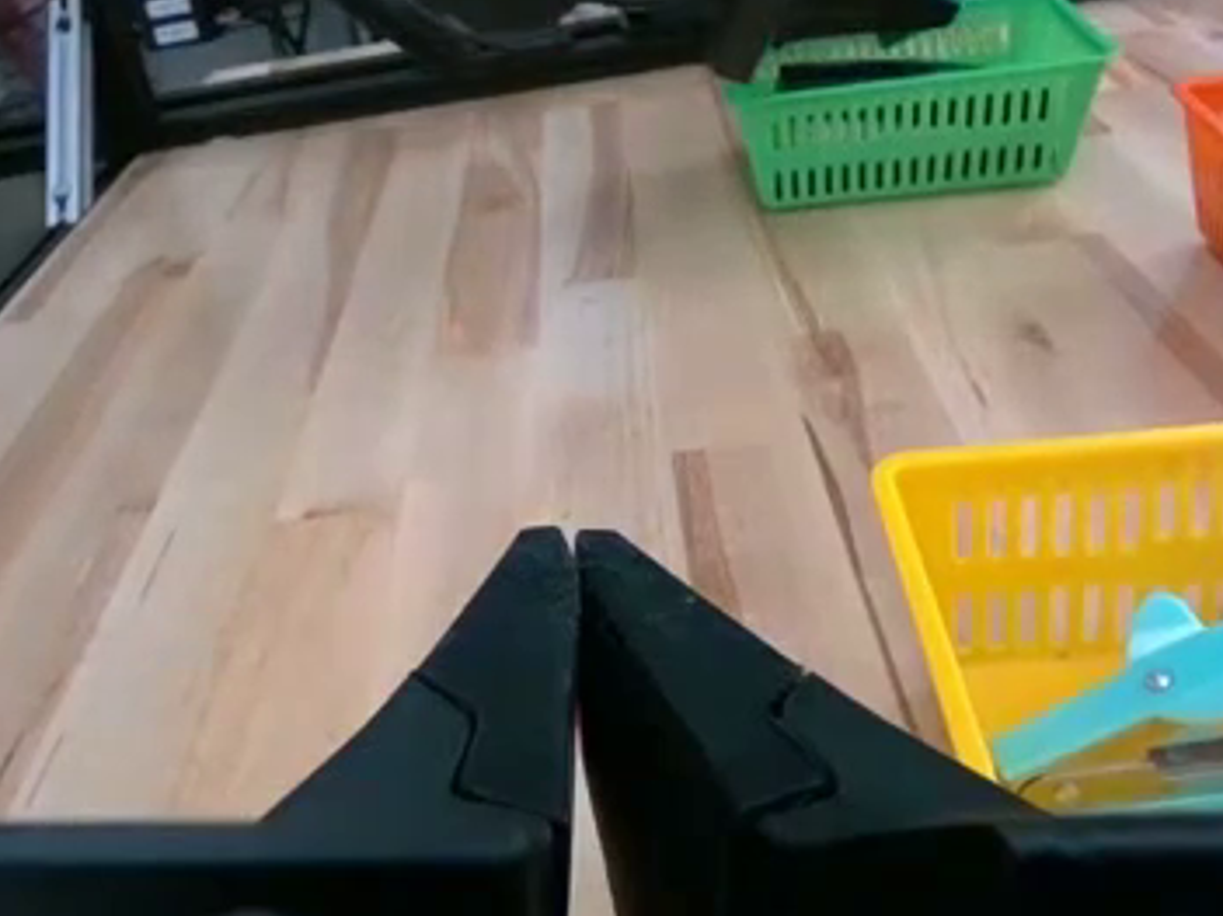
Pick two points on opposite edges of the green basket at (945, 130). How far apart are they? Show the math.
Real span: about 14.0 cm
Opposite edges: (738, 134), (1099, 73)
Span in the image = sqrt((1099 - 738)^2 + (134 - 73)^2) = 366 px
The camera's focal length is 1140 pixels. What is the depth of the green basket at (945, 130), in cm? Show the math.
Depth = focal length * real span / span in the image = 1140 * 14.0 / 366 = 43.6 cm
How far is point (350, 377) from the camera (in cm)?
44.6
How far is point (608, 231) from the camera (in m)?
0.516
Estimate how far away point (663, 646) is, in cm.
8.0
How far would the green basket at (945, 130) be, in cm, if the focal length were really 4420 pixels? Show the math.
Depth = focal length * real span / span in the image = 4420 * 14.0 / 366 = 169.1 cm
